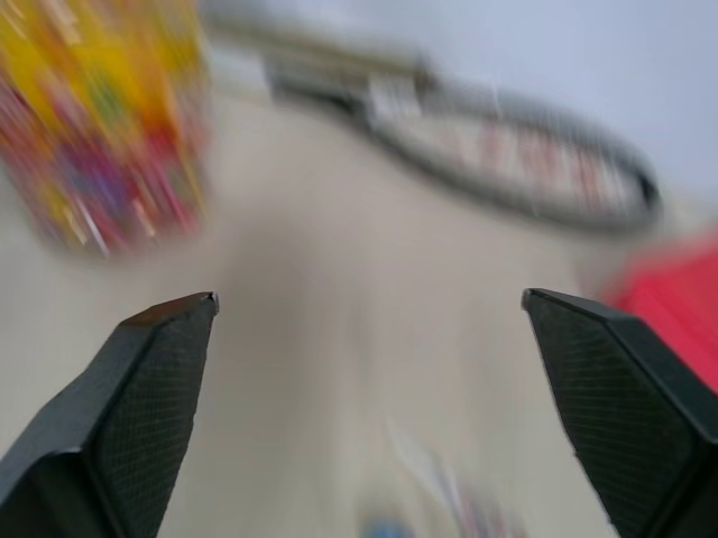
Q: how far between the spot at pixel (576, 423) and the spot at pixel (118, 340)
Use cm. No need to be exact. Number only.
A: 8
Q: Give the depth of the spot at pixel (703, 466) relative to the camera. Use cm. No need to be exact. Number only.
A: 5
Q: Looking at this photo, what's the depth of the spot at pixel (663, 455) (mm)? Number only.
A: 60
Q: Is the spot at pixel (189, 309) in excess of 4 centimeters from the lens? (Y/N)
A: Y
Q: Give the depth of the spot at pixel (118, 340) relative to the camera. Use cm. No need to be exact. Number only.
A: 7
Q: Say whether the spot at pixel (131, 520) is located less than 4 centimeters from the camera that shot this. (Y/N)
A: N
